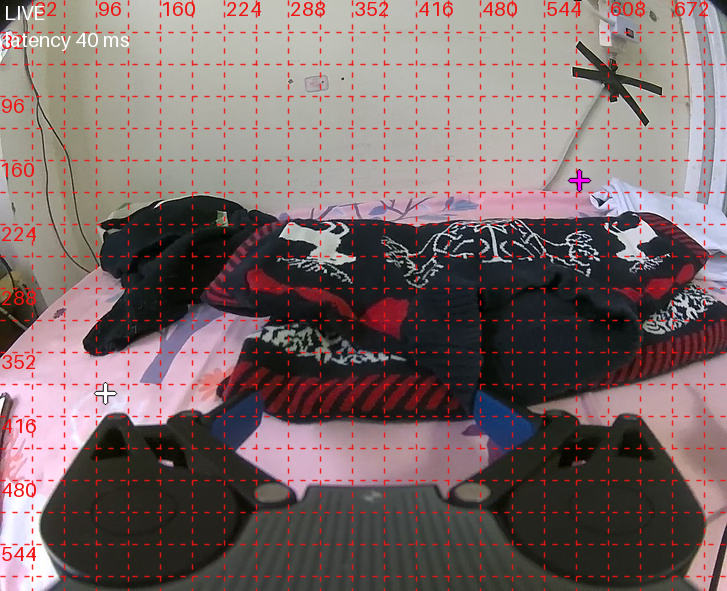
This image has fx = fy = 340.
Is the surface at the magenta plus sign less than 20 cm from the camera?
no
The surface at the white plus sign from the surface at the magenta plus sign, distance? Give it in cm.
66.2 cm
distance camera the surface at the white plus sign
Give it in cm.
17.9 cm
